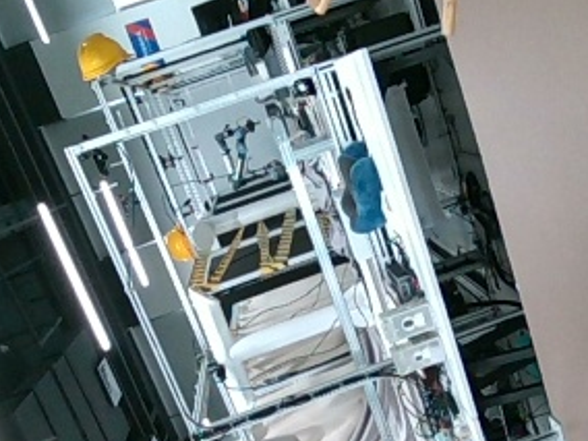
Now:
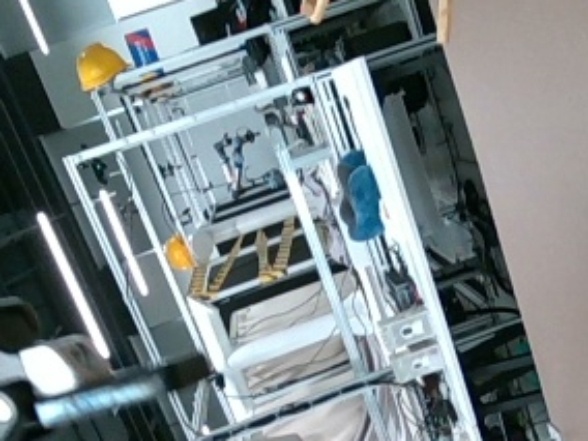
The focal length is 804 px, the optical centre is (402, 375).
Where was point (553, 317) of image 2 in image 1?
[555, 310]
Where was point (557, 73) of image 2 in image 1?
[561, 65]
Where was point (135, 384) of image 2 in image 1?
moved
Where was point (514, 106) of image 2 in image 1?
[517, 98]
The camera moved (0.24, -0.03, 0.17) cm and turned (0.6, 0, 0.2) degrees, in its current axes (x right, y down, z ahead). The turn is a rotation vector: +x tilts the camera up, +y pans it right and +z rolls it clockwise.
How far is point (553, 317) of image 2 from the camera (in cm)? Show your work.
Same point in image 1: (555, 310)
Lens distortion: small
Without the rotation = (555, 310) rotated by (-0.6, 0, -0.2) degrees = (555, 318)
Parallax in x = 555 - 553 = 2 px, too small to triangulate
Depth by eye: about 133.6 cm
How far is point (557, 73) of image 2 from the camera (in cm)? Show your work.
Same point in image 1: (561, 65)
Lens distortion: small
Without the rotation = (561, 65) rotated by (-0.6, 0, -0.2) degrees = (559, 74)
Parallax in x = 559 - 557 = 2 px, too small to triangulate
Depth by eye: about 93.4 cm
